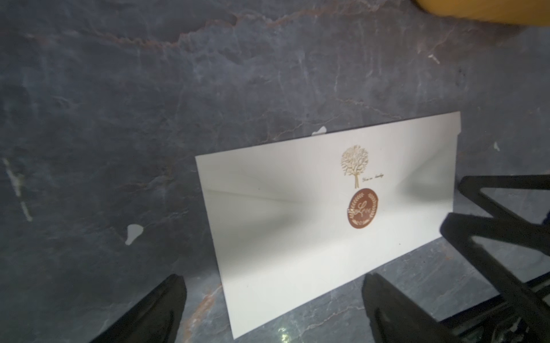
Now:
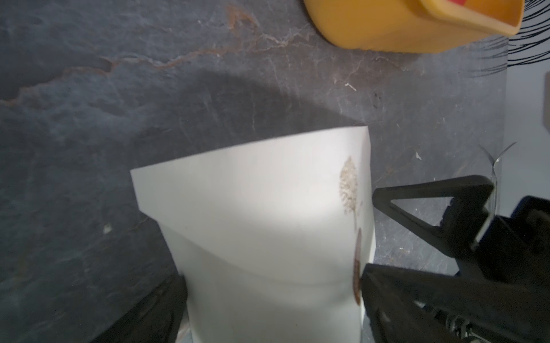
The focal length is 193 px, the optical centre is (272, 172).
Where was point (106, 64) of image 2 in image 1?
[233, 19]
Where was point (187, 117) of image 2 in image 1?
[284, 71]
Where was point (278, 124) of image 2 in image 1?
[357, 89]
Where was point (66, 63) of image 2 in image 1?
[208, 16]
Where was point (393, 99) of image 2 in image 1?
[479, 78]
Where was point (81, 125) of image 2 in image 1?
[212, 68]
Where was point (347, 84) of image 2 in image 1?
[431, 56]
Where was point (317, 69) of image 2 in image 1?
[402, 36]
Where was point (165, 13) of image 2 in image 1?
out of view
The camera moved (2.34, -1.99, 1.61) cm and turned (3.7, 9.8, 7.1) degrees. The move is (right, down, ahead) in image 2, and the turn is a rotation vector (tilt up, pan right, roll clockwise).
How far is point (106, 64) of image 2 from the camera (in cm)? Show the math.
Match in image 1: (233, 19)
Lens distortion: small, but non-square pixels can throw off triangulation
Depth ~ 7.8 cm
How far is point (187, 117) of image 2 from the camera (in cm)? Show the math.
Match in image 1: (284, 71)
Lens distortion: small, but non-square pixels can throw off triangulation
Depth ~ 9.4 cm
